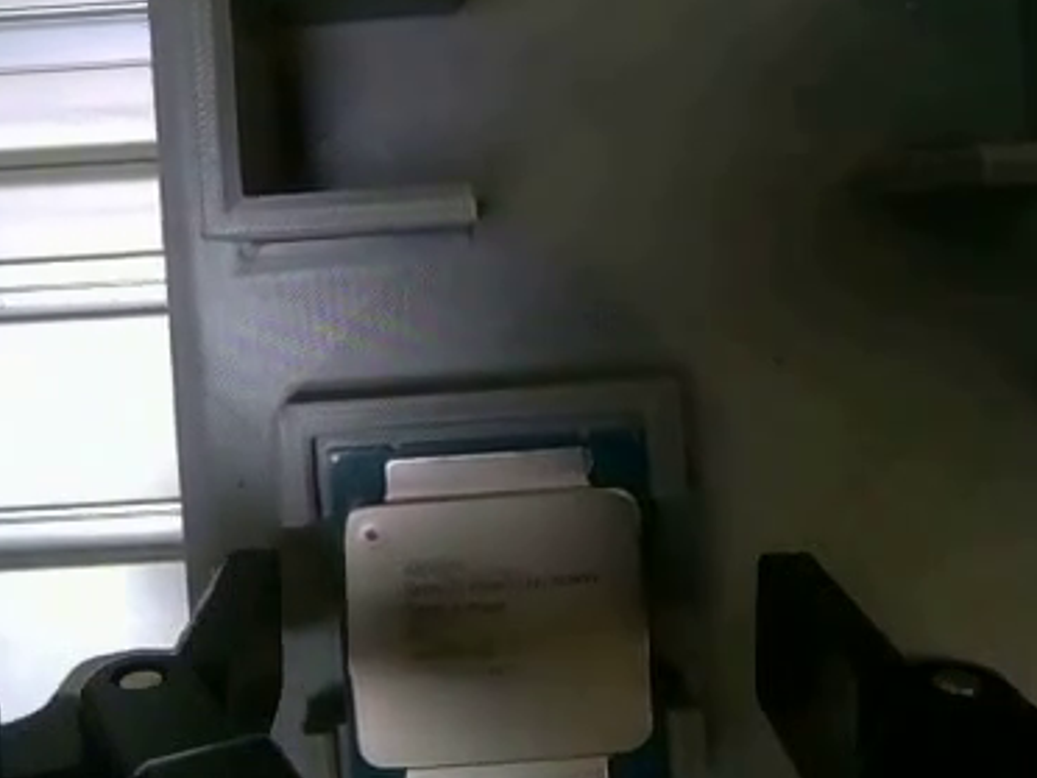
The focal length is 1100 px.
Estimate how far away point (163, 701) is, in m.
0.10
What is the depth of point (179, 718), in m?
0.10
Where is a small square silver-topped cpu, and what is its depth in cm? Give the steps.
Location: (497, 623)
Opposite edges: (346, 638), (644, 618)
Span in the image = √((644 - 346)² + (638 - 618)²) = 299 px
True span ≈ 4.1 cm
Depth = focal length · true span / span in the image = 1100 · 4.1 / 299 = 15.1 cm
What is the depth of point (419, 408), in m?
0.16
